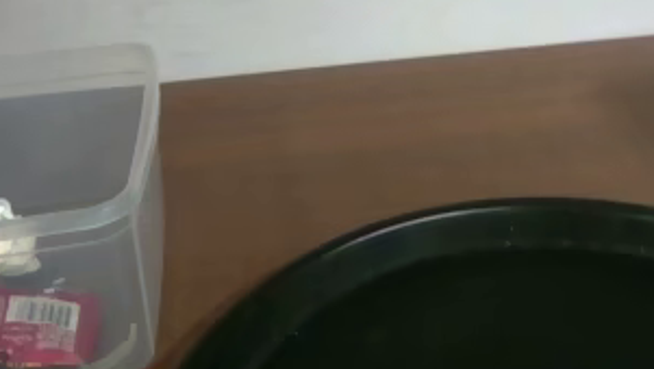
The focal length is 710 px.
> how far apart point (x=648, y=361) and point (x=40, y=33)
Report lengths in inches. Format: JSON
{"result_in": 19.9}
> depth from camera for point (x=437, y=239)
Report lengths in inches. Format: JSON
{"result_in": 15.0}
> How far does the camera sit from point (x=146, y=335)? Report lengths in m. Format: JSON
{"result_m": 0.315}
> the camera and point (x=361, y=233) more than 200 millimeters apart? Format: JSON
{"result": true}
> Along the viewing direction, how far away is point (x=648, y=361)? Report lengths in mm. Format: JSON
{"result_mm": 315}
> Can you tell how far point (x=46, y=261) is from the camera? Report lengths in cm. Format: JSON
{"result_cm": 27.2}
